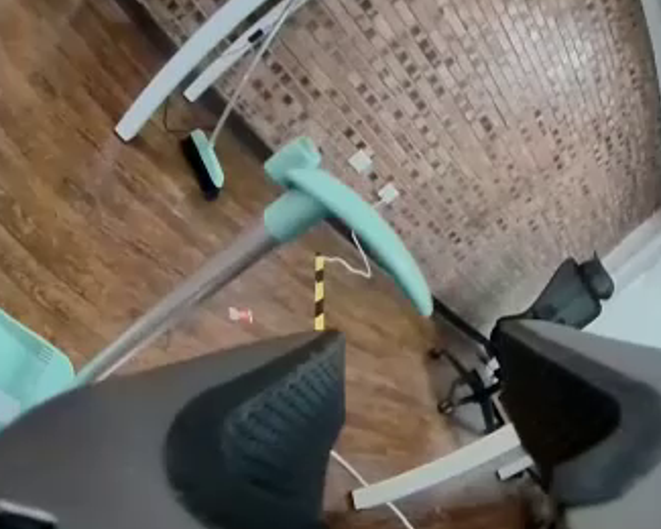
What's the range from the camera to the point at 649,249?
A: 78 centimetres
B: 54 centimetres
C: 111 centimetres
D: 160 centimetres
D
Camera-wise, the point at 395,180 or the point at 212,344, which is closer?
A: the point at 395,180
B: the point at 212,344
B
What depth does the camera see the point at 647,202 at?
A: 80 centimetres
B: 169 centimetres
B
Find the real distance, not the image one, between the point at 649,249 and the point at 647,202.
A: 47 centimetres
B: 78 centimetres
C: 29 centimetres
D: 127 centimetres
A
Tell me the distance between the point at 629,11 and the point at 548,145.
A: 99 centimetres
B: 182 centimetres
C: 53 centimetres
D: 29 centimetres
A
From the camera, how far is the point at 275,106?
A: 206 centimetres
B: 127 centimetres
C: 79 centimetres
B
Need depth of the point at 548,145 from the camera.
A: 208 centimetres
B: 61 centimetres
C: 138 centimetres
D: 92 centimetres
C
